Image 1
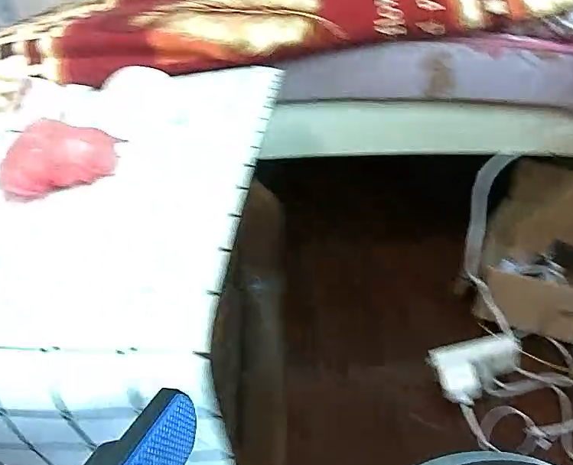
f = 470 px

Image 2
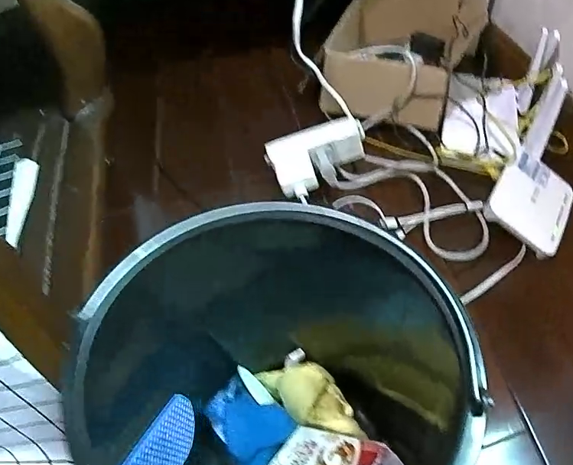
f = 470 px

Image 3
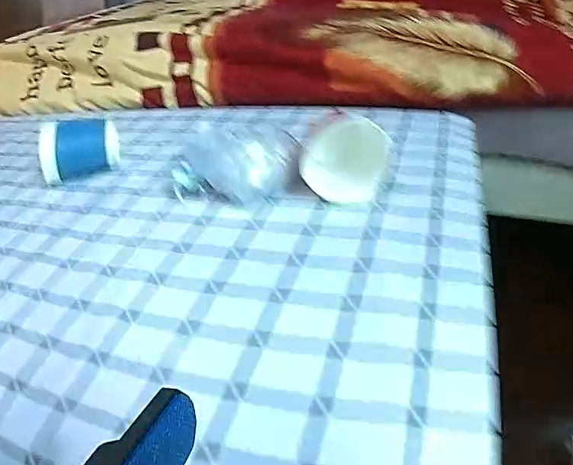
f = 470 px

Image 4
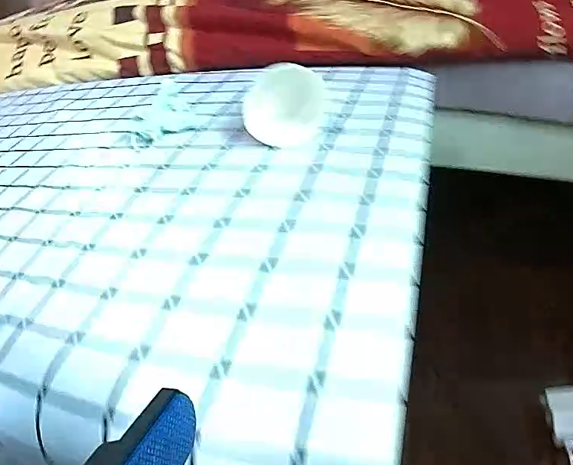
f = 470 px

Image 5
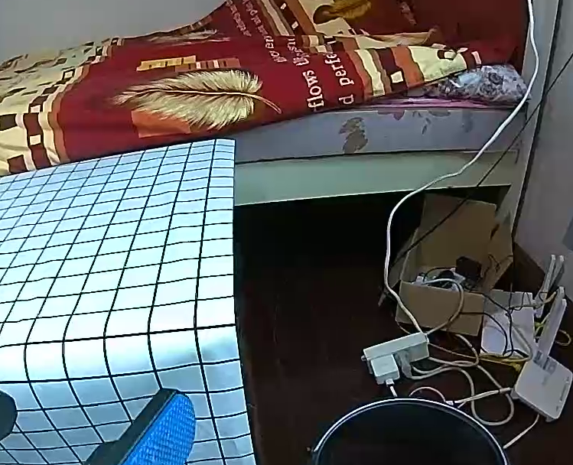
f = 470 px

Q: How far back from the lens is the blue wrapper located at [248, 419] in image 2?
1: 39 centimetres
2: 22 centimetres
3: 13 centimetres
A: 1
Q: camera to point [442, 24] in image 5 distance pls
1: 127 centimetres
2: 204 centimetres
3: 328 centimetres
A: 1
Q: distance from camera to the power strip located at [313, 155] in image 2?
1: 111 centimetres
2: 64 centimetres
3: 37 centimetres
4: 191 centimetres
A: 2
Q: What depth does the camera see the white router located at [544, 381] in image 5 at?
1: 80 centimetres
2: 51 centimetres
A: 1
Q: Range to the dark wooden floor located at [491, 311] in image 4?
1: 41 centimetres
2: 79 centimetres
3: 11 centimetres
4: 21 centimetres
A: 2
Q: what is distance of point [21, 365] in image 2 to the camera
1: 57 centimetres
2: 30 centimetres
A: 2
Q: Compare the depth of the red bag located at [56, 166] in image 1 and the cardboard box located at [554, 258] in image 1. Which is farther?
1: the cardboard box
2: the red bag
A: 1
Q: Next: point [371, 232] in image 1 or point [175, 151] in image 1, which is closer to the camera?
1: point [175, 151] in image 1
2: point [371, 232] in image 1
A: 1
